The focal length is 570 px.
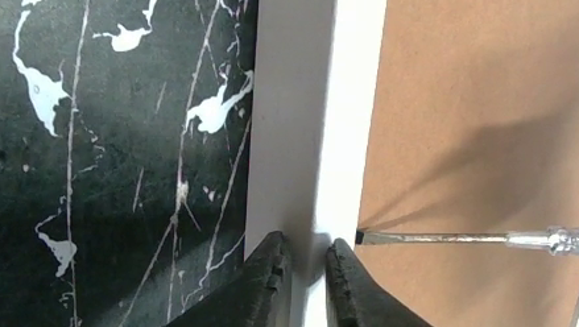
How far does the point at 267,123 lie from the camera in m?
0.145

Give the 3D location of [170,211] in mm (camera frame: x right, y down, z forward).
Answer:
(-29, 12, 140)

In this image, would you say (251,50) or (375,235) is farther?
(375,235)

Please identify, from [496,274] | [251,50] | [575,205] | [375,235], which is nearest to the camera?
[251,50]

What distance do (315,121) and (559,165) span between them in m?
0.205

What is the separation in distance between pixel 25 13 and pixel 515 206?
225 mm

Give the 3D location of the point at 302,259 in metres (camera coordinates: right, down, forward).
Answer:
(0.004, 0.025, 0.146)

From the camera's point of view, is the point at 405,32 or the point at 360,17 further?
the point at 405,32

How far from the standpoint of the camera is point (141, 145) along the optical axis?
12.8 cm

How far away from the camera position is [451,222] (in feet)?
0.713

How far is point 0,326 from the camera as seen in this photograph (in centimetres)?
11.7

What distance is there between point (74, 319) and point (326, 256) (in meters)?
0.060

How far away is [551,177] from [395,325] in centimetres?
23.5

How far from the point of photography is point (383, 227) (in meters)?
0.182

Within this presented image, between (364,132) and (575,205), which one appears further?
(575,205)

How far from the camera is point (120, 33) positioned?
0.383 feet

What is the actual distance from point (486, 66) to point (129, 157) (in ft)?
0.415

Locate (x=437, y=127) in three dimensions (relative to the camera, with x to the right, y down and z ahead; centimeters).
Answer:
(4.8, -1.2, 18.4)

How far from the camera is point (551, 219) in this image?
31.0 cm

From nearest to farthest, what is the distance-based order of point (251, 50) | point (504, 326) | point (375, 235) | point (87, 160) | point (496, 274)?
point (87, 160) < point (251, 50) < point (375, 235) < point (496, 274) < point (504, 326)

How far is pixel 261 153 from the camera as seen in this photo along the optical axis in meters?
0.149

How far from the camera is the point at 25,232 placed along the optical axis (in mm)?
115

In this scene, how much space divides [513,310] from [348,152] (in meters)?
0.224
